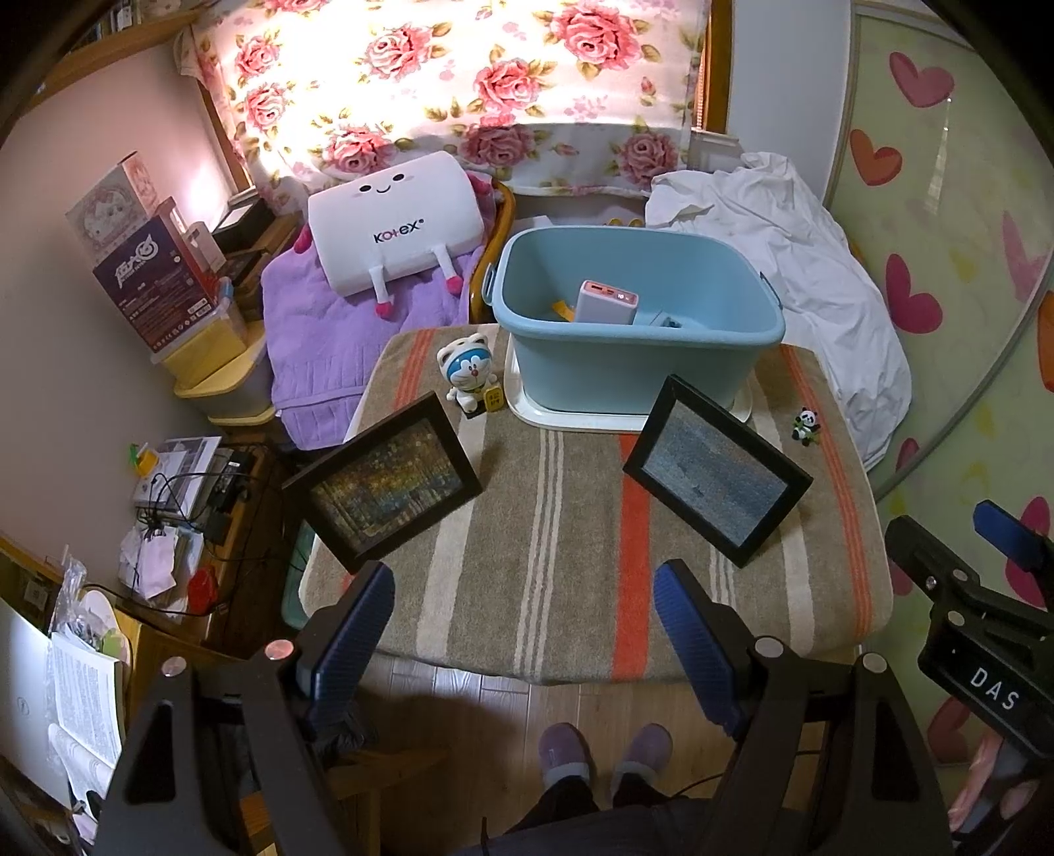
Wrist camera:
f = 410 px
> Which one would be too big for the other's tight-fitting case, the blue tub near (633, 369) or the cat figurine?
the blue tub
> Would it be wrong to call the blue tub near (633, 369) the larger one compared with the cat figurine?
no
